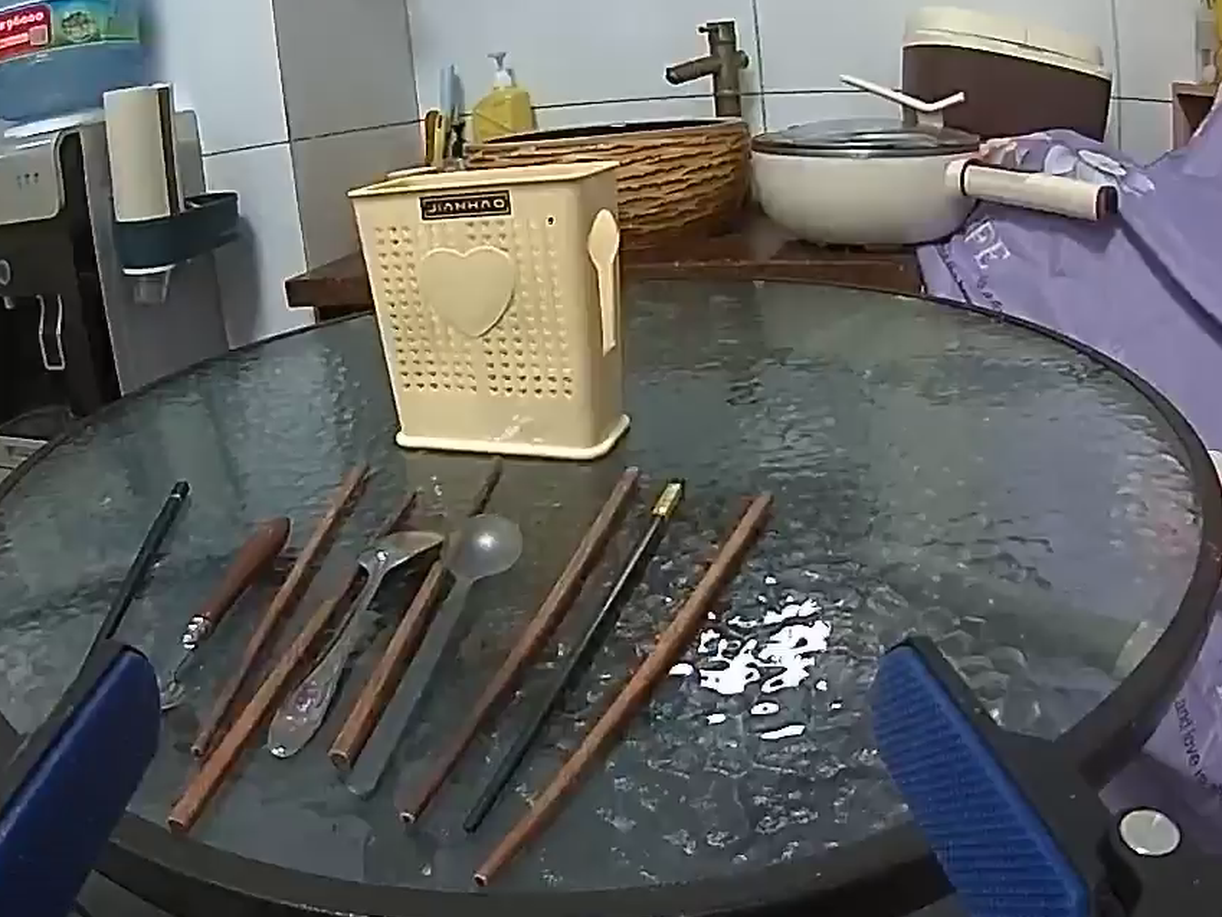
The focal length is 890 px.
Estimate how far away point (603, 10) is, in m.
1.354
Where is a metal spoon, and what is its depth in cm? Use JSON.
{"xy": [482, 547], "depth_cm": 38.4}
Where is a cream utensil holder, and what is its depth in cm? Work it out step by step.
Pixel: (498, 274)
Opposite edges: (482, 171), (499, 453)
Apparent size = sqrt((499 - 482)^2 + (453 - 171)^2) = 283 px
Actual size: about 16.1 cm
Depth = focal length * actual size / apparent size = 890 * 16.1 / 283 = 50.6 cm
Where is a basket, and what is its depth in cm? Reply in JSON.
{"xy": [682, 176], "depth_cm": 103.0}
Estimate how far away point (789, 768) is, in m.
0.248
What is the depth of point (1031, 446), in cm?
43.4
